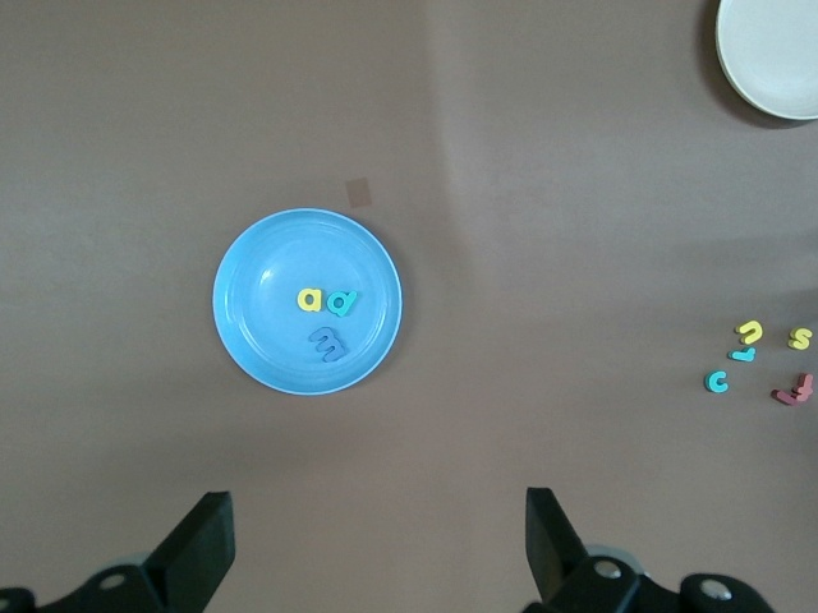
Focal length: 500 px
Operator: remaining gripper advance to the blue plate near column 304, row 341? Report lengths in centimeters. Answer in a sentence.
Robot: In the pointing direction, the distance still to close between the jaws and the blue plate near column 304, row 341 is 38.2 centimeters.
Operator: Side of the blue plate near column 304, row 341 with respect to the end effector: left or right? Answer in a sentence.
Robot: To bring the tool in line with the blue plate near column 304, row 341, nudge it left.
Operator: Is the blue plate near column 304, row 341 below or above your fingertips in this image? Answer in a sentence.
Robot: The blue plate near column 304, row 341 appears above the fingertips in the image.
